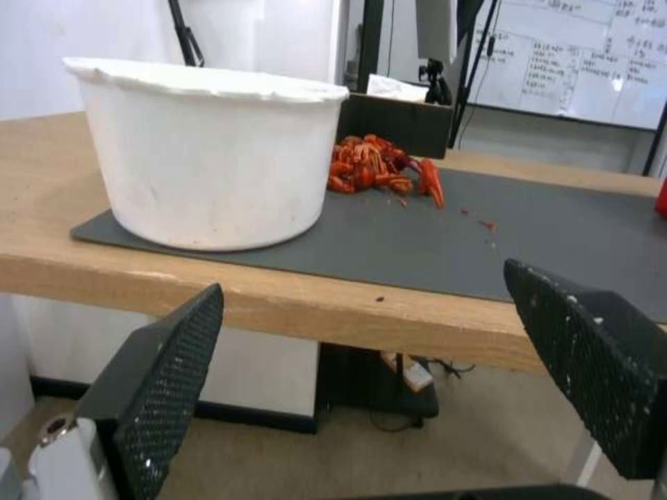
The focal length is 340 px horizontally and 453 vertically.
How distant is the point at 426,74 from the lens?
75.75 inches

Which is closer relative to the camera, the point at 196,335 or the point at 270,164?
the point at 196,335

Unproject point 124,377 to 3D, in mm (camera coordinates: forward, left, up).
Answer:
(79, 49, -22)

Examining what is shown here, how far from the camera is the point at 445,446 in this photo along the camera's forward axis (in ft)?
3.731

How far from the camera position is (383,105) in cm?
65.6

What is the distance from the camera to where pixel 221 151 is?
0.717 ft

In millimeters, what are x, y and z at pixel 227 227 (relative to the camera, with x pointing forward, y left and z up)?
(244, 76, 14)

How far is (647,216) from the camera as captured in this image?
1.614ft

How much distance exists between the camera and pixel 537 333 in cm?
9.9

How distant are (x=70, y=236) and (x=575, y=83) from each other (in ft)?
10.216

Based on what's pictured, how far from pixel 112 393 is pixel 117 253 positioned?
0.648 ft

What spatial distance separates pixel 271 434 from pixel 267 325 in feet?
3.214

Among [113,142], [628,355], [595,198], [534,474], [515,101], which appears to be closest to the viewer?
[628,355]

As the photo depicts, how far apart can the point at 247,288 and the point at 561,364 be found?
17.9 centimetres

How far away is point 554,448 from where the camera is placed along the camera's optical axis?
118.3 cm

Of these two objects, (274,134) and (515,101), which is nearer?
(274,134)

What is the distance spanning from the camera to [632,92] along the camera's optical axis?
8.225 feet

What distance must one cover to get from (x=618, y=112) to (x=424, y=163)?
3051 millimetres

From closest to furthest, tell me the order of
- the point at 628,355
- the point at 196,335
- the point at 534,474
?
1. the point at 628,355
2. the point at 196,335
3. the point at 534,474

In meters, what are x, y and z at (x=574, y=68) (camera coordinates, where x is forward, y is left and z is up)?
(2.434, -1.751, 1.008)

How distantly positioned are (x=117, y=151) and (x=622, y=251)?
1.554 feet

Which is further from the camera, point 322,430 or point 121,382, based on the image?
point 322,430

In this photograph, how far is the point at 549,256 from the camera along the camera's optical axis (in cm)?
32.3
